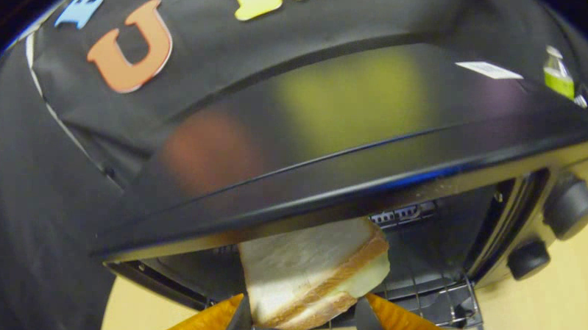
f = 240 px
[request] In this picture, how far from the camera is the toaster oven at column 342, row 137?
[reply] Approx. 90 millimeters.
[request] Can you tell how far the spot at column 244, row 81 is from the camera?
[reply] Approx. 542 millimeters.
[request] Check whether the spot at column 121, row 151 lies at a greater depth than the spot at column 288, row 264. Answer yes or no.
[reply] Yes.
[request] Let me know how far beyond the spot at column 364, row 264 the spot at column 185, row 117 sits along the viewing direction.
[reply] Approx. 469 millimeters.
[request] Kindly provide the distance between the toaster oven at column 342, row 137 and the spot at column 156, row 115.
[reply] Approx. 656 millimeters.
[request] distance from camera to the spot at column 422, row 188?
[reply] Approx. 63 millimeters.
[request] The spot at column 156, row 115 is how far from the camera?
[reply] Approx. 579 millimeters.
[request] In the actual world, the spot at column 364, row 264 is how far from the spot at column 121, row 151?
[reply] Approx. 796 millimeters.
